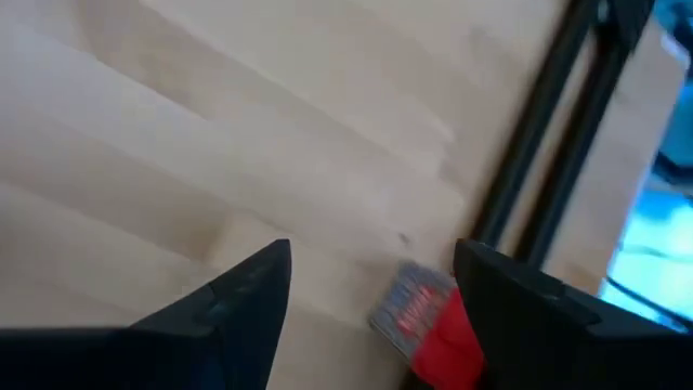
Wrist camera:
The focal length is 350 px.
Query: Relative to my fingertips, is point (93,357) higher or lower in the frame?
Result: lower
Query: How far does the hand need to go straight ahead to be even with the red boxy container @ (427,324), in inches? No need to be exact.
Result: 4 inches
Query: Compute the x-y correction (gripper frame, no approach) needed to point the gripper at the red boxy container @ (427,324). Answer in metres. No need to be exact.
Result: 0.04 metres to the right; 0.11 metres down
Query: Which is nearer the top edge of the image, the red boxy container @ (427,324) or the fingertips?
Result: the fingertips
